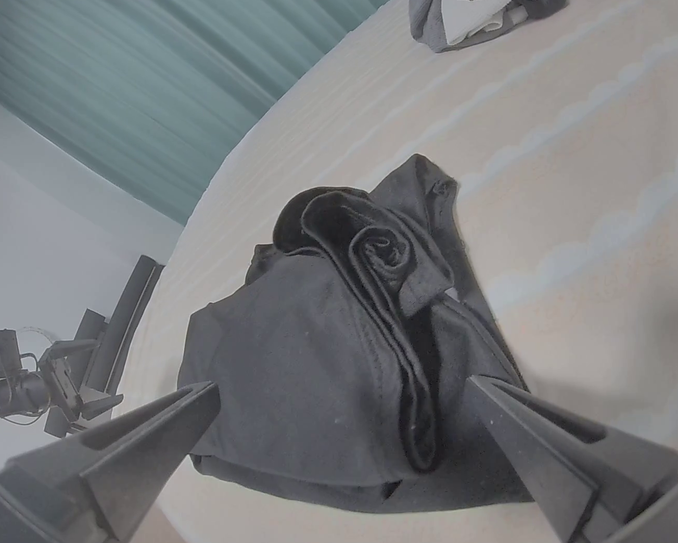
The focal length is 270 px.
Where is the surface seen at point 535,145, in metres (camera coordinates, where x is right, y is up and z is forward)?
(0.119, 0.073, 0.130)

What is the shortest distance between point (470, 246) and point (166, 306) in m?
0.75

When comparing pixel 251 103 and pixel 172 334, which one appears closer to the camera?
pixel 172 334

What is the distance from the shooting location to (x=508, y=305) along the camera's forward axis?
112 mm

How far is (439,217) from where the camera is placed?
0.502 feet

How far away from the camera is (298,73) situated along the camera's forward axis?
1289mm

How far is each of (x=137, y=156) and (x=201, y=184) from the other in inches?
23.41

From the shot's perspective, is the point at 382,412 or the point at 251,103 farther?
the point at 251,103

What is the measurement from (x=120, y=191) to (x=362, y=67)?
101.98 inches

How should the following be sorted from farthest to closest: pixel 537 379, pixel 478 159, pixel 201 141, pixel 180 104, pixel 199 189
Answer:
1. pixel 199 189
2. pixel 201 141
3. pixel 180 104
4. pixel 478 159
5. pixel 537 379

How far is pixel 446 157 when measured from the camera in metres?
0.18

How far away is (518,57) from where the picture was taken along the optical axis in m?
0.16

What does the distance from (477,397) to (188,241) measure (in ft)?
3.22

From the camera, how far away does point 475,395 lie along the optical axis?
0.08 m

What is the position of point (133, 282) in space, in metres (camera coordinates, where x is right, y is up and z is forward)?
(-1.754, -0.120, 1.965)

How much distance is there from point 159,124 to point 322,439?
2.19m

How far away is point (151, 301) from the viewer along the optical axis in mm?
876

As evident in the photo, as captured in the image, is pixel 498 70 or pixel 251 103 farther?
pixel 251 103

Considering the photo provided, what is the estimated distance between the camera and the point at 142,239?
207.8 cm

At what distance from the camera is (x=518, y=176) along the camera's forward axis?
13.2cm

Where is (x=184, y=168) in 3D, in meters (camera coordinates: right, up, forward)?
(-1.227, 0.802, 1.868)

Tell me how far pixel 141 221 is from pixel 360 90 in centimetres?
253.0

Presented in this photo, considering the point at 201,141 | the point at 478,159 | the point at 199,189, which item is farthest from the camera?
the point at 199,189
